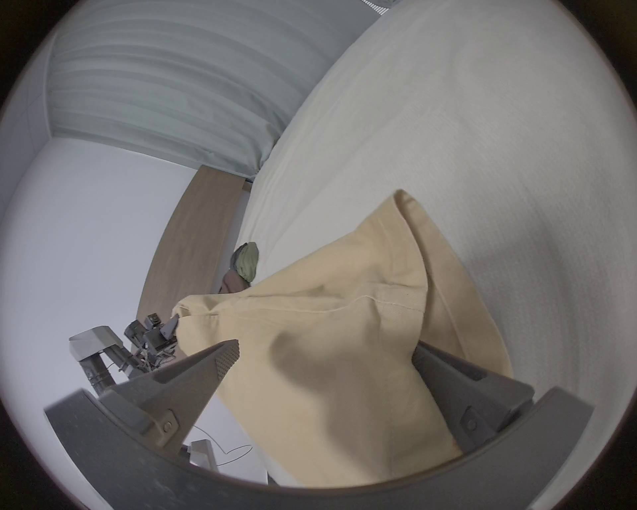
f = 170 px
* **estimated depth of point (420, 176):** 11cm
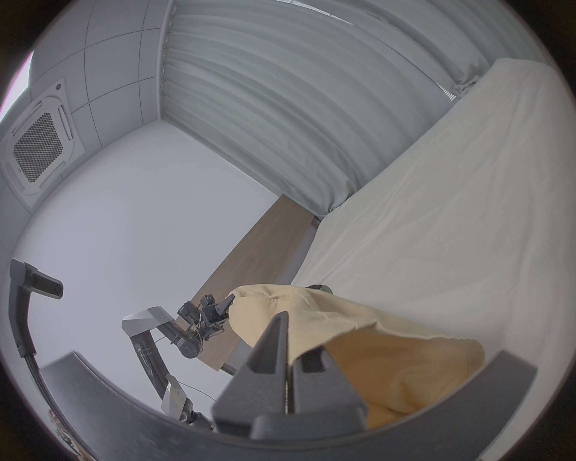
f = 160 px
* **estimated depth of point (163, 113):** 139cm
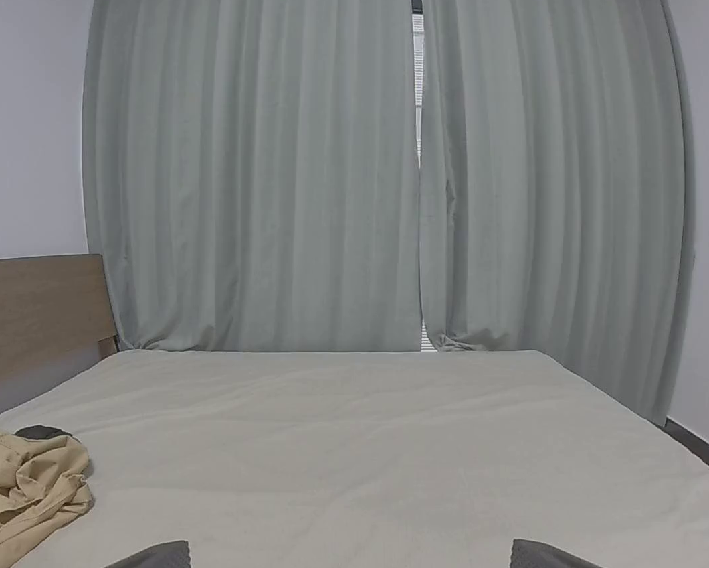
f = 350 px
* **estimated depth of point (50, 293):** 110cm
